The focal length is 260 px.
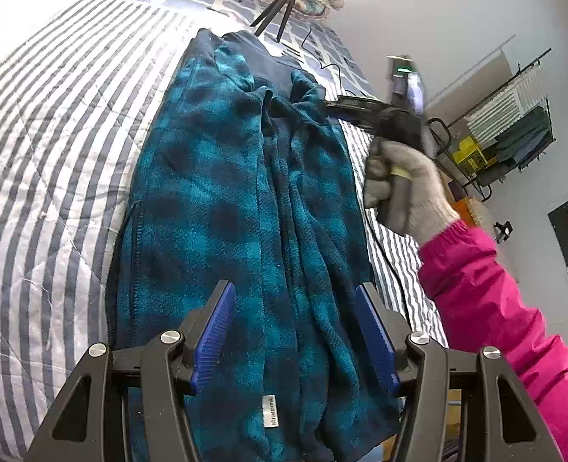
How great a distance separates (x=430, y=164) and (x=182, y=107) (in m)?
0.29

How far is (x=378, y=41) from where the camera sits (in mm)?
1451

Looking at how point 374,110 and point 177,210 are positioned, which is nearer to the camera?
point 177,210

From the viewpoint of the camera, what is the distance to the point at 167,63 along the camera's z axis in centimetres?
30.8

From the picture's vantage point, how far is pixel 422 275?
0.911ft

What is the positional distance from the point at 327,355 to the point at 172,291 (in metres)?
0.14

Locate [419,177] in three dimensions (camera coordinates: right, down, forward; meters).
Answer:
(0.160, -0.063, 0.275)

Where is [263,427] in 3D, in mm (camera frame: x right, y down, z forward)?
(-18, 155, 162)

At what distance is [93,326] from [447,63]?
8.505 ft

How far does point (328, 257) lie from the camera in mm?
264

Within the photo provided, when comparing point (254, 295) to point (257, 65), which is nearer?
point (254, 295)

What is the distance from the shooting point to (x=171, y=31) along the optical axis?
0.35 metres

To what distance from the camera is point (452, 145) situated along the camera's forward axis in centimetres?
197.2

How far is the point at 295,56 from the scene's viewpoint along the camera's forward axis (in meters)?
0.65

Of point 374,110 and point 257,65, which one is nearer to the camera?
point 374,110

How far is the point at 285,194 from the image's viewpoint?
0.27m

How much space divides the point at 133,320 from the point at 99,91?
0.874 feet
